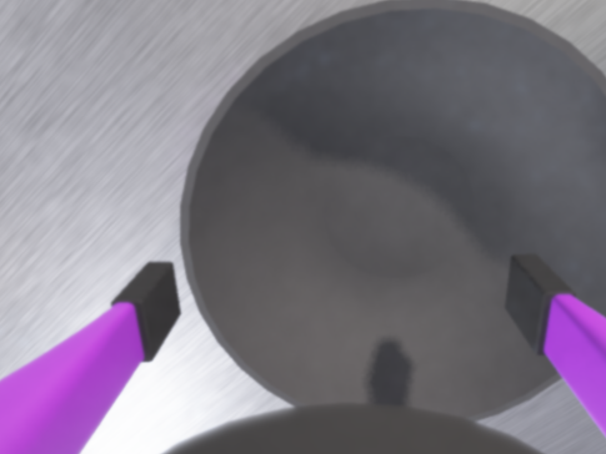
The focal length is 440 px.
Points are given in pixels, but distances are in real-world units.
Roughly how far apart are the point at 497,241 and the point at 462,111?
0.190ft

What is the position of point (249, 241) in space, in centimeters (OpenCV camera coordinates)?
(-2.1, 0.6, 17.4)

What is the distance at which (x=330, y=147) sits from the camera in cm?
17.2

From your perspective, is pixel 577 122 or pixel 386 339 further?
pixel 386 339

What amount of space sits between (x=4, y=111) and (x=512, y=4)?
7.97 inches

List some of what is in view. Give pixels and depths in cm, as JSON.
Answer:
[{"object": "bowl", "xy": [409, 205], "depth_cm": 17.9}]

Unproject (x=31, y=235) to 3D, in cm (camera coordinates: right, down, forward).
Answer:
(-11.9, 0.3, 20.4)

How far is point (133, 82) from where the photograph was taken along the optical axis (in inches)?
6.88

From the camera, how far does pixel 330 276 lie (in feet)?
0.634

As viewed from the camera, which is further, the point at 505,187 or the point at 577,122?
the point at 505,187

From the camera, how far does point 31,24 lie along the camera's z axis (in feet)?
0.558

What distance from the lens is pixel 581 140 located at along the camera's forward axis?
139 millimetres

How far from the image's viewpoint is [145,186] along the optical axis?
0.190 metres

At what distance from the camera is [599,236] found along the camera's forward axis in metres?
0.148

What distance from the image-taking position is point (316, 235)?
0.614ft

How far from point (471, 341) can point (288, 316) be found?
78 millimetres

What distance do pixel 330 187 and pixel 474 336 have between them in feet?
0.286
